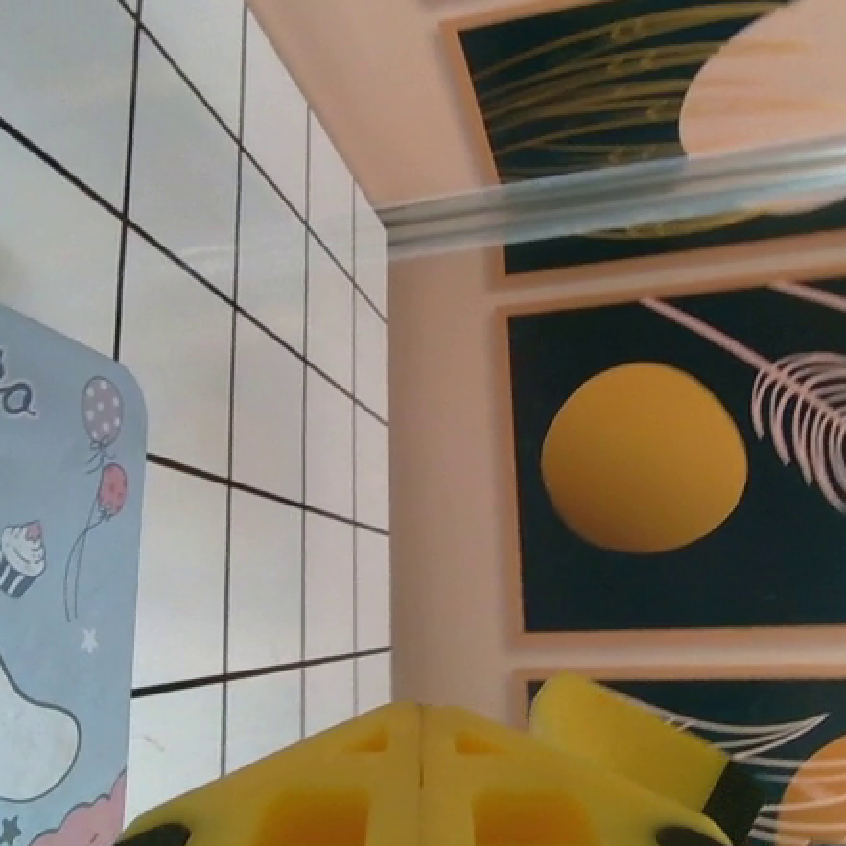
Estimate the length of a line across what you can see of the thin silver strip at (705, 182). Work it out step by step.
Actual size ≈ 4.9 cm
Edge pixels: (703, 160), (710, 213)
Size in the image = sqrt((710 - 703)^2 + (213 - 160)^2) = 53 px
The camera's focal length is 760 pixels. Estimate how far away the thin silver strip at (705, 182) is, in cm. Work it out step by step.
Distance = focal length * actual size / size in the image = 760 * 4.9 / 53 = 70.3 cm
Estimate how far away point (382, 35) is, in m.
0.543
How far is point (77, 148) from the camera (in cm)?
30.0
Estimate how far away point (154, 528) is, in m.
0.334
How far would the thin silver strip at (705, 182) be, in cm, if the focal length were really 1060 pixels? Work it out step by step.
Distance = focal length * actual size / size in the image = 1060 * 4.9 / 53 = 98.0 cm
